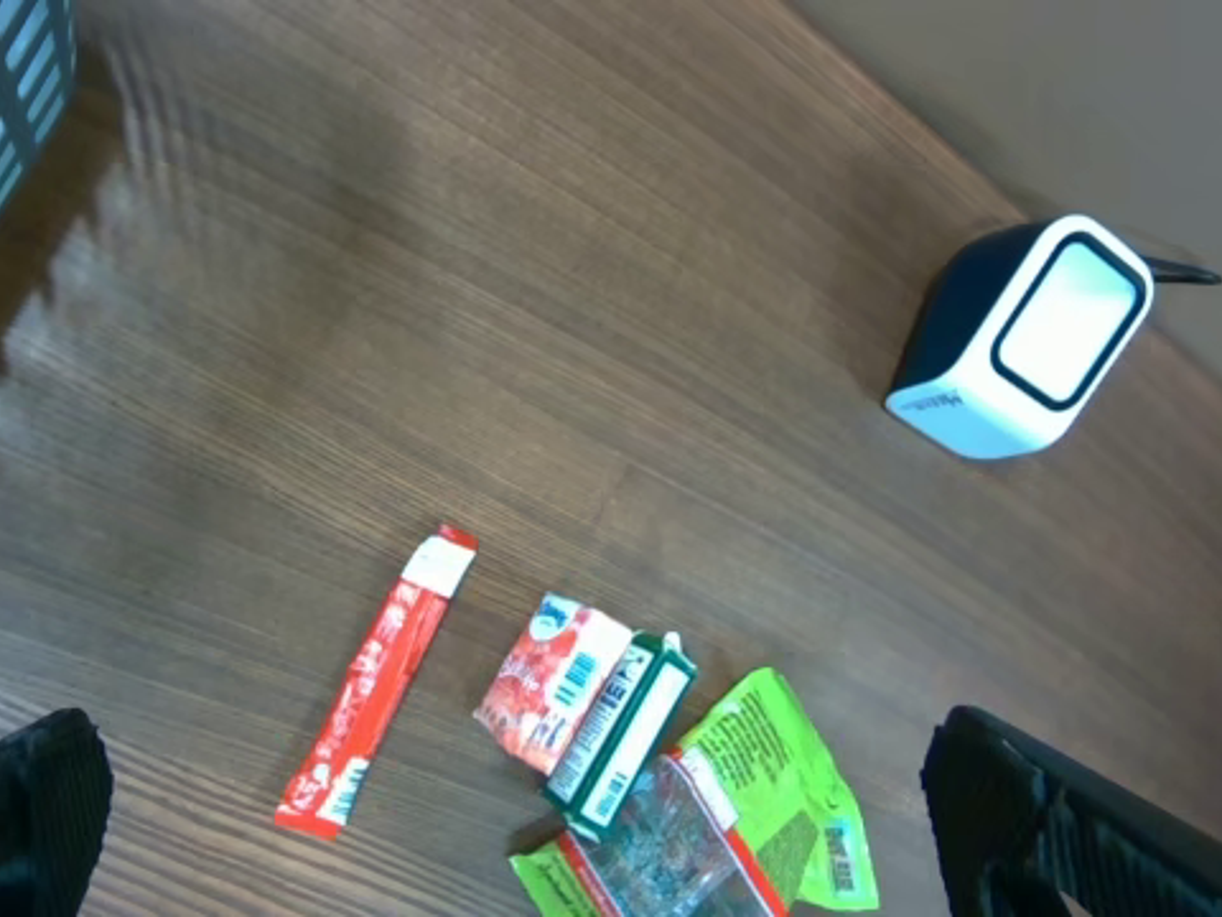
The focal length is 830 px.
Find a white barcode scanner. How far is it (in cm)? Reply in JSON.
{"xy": [1037, 306], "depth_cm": 43.6}
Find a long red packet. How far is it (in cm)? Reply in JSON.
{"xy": [319, 798], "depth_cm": 37.3}
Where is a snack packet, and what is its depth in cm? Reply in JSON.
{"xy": [566, 650], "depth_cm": 37.2}
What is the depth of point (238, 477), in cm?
37.0
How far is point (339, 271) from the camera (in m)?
0.386
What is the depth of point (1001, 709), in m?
0.528
